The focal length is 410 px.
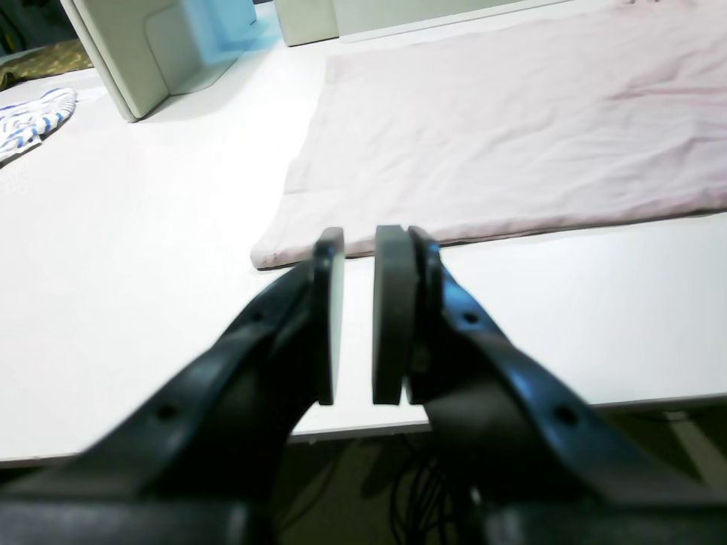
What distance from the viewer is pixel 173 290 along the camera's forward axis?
290 mm

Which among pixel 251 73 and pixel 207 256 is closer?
pixel 207 256

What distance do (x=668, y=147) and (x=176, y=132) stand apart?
497 mm

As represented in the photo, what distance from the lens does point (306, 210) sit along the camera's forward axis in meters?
0.322

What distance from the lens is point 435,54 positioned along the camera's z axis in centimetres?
50.1

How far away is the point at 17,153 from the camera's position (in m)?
0.567

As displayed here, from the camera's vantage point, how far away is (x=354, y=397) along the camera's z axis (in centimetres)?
19.9

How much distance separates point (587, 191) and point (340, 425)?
220 millimetres

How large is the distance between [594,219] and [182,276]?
0.919 ft

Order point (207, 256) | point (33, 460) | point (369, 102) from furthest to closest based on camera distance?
point (369, 102) > point (207, 256) > point (33, 460)

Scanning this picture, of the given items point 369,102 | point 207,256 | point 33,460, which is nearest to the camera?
point 33,460

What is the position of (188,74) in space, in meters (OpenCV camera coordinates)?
(-0.273, -0.308, 0.650)

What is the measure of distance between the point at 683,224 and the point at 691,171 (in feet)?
0.184

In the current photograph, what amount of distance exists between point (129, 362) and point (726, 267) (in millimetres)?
340

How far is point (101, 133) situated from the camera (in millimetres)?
552

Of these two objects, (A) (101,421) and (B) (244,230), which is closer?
(A) (101,421)

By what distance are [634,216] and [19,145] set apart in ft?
2.426

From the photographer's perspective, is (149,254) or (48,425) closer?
(48,425)

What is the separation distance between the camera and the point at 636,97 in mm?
342

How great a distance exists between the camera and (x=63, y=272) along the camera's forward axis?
13.22 inches

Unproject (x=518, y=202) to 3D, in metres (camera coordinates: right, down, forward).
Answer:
(0.105, -0.047, 0.277)

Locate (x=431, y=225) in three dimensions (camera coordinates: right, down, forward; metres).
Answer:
(0.046, -0.031, 0.278)

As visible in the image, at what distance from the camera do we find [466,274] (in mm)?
243
